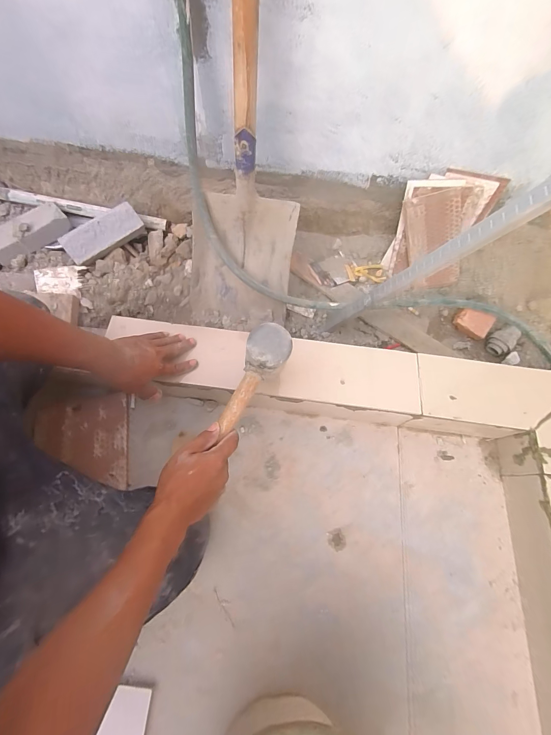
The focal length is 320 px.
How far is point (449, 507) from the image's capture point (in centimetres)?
62.5

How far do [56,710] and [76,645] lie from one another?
37mm

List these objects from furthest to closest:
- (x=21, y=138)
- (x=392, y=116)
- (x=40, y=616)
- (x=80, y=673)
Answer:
(x=21, y=138) → (x=392, y=116) → (x=40, y=616) → (x=80, y=673)

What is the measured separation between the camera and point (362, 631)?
21.94 inches

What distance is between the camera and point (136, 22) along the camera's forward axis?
1.613 feet

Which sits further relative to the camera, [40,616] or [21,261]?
[21,261]

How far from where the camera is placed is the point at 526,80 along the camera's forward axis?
1.708 feet

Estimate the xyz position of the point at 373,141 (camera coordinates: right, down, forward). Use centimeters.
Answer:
(19.6, -46.0, 63.7)

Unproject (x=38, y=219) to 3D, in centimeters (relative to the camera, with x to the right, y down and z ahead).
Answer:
(-60.3, -37.9, 76.7)

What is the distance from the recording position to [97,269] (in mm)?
796

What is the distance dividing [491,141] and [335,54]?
33.9 cm

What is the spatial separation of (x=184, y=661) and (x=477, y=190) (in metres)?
1.007

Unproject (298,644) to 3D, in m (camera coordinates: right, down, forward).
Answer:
(0.033, 0.434, 0.550)

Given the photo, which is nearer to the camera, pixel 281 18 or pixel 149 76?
pixel 281 18

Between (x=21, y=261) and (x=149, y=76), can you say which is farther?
(x=21, y=261)

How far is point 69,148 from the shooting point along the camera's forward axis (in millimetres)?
709

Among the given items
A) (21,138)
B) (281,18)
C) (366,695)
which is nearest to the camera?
(281,18)

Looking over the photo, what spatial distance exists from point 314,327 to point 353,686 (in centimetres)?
65.1

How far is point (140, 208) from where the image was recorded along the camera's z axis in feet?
2.796

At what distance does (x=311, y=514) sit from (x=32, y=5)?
983mm

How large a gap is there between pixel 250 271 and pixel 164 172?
330 mm

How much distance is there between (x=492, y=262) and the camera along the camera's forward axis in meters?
0.837

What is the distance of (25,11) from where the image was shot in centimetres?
47.7
